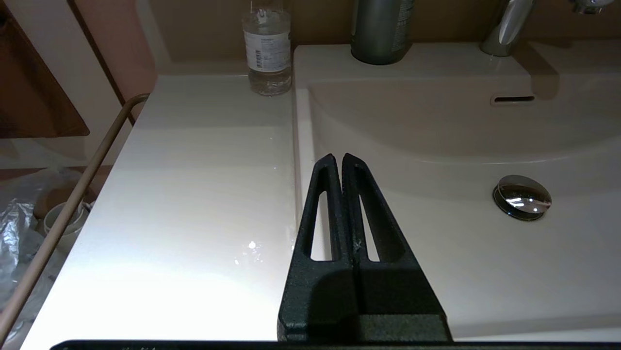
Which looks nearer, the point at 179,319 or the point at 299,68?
the point at 179,319

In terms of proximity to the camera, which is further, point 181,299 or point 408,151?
point 408,151

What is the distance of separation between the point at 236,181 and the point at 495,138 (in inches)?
15.20

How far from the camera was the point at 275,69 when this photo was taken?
17.78 inches

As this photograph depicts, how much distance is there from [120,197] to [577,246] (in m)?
0.558

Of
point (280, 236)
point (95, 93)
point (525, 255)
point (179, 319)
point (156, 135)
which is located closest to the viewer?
point (179, 319)

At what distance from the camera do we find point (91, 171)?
44.5 centimetres

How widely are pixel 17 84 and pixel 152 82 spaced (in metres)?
0.192

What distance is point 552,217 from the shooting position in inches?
16.36

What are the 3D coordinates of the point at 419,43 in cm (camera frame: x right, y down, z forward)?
(17.2, -21.3, 49.4)

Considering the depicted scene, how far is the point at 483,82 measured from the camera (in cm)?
43.1

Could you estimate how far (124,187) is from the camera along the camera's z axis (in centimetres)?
37.5

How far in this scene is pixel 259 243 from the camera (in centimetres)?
32.5

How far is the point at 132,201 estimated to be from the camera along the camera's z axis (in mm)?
363

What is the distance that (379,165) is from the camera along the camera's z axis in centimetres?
45.7

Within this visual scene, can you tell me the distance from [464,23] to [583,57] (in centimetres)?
18.3

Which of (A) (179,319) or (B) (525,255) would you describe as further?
(B) (525,255)

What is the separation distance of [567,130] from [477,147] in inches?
5.49

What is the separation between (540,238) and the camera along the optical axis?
395 mm

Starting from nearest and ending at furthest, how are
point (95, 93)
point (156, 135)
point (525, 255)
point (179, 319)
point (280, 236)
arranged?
point (179, 319), point (280, 236), point (525, 255), point (156, 135), point (95, 93)

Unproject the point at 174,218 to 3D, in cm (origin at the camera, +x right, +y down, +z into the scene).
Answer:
(-15.0, 4.4, 34.6)

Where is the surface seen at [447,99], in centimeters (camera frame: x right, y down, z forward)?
(19.3, -11.1, 44.1)

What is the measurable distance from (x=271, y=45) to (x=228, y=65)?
118 mm
